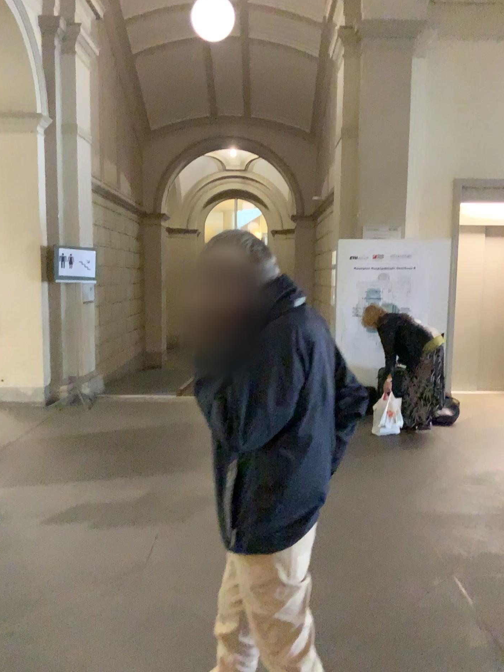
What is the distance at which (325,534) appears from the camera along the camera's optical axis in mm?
3376

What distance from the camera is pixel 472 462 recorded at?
15.6 ft

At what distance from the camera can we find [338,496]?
4.00m

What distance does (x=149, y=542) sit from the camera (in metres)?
3.25

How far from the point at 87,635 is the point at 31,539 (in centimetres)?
104

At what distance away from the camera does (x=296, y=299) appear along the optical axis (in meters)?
1.53

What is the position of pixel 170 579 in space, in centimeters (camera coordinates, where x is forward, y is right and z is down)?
(285, -41, 122)

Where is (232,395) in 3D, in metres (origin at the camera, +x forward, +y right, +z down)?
(1.37, -0.05, 0.14)

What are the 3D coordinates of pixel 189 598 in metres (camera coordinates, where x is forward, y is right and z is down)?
(2.69, -0.30, 1.24)

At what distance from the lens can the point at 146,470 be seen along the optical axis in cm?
442

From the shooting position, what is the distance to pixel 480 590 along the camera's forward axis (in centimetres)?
278

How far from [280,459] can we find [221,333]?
0.36 metres

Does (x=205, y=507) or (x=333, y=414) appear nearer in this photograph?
(x=333, y=414)

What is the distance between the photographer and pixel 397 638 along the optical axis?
7.93ft

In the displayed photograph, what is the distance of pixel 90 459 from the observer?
15.2 feet

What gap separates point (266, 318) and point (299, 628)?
33.1 inches

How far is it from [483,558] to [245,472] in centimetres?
224

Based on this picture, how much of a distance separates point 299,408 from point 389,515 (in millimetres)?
2568

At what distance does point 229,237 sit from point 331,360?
1.38 feet
